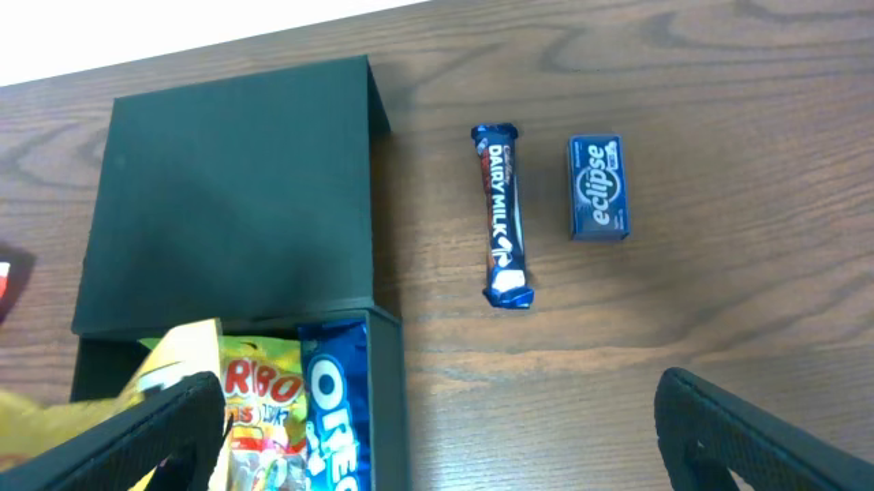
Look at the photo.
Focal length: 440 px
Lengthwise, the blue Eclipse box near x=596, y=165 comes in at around 8 centimetres.
